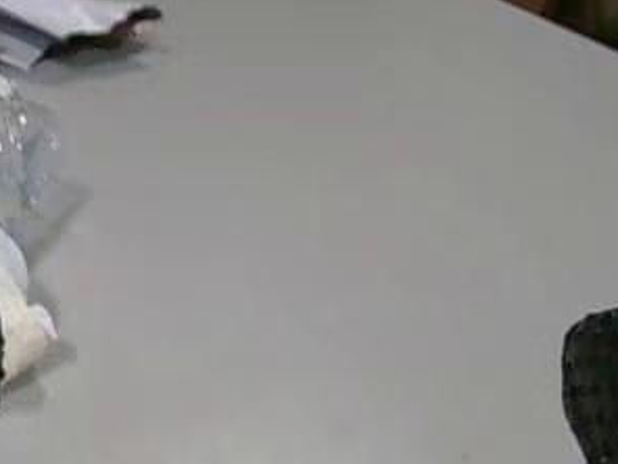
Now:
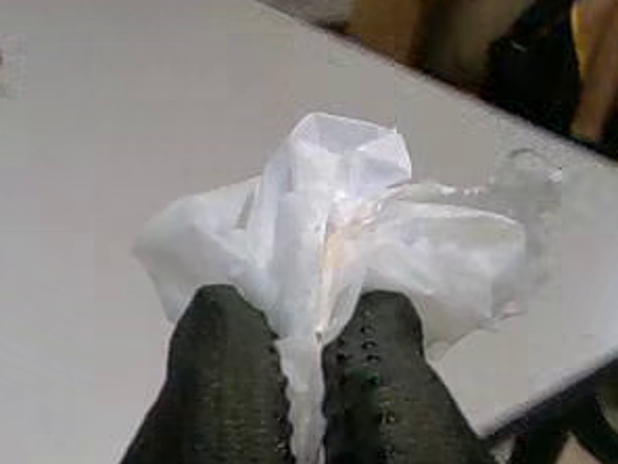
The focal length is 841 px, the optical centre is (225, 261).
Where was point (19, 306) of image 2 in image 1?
[194, 267]
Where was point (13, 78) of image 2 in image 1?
[171, 37]
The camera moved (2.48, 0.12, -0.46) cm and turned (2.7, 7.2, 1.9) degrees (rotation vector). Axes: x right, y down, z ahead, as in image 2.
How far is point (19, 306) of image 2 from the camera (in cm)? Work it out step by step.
Same point in image 1: (194, 267)
Lens distortion: small
With the camera's turn undone = (194, 267) rotated by (-2.7, -7.2, -1.9) degrees = (88, 310)
Shift in x = 88 − 19 = 69 px
Pixels from centre = 88 − 225 = -137 px
Depth = (focal length × move right − pixels from centre × move ahead) ÷ shift = (841 × 2.48 − (-137) × (-0.46)) ÷ 69 = (2085.68 − 63.02) ÷ 69 = 2022.66 ÷ 69 = 29.3 cm
